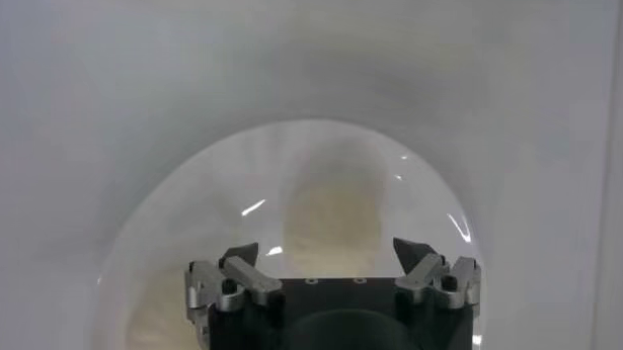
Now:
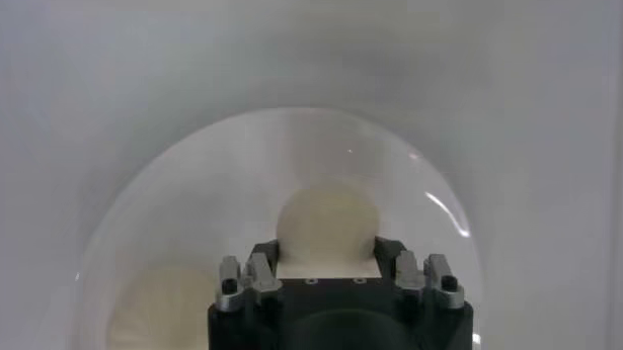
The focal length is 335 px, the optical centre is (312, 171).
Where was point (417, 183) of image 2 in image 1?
[424, 191]
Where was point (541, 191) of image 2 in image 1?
[534, 200]
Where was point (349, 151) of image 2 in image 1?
[363, 160]
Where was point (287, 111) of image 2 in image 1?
[305, 122]
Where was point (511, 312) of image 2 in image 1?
[508, 314]
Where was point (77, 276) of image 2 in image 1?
[98, 280]
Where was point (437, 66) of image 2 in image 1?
[441, 82]
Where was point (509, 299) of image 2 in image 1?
[506, 302]
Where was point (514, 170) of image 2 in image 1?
[510, 180]
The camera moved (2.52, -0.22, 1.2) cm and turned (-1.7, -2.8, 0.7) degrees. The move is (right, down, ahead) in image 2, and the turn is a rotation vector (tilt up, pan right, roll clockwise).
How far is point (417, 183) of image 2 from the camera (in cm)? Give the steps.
Match in image 1: (424, 191)
Lens distortion: small
With the camera's turn undone = (424, 191) rotated by (1.7, 2.8, -0.7) degrees = (443, 180)
Disparity in x = 443 - 417 = 26 px
Pixels from centre = 443 - 312 = 131 px
Depth = (focal length × move right - pixels from centre × move ahead) / disparity = (335 × 2.52 - 131 × 1.2) / 26 = (844.2 - 157.2) / 26 = 687 / 26 = 26.4 cm
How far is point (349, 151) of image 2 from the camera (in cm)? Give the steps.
Match in image 1: (363, 160)
Lens distortion: small
With the camera's turn undone = (363, 160) rotated by (1.7, 2.8, -0.7) degrees = (380, 149)
Disparity in x = 380 - 349 = 31 px
Pixels from centre = 380 - 312 = 68 px
Depth = (focal length × move right - pixels from centre × move ahead) / disparity = (335 × 2.52 - 68 × 1.2) / 31 = (844.2 - 81.6) / 31 = 762.6 / 31 = 24.6 cm
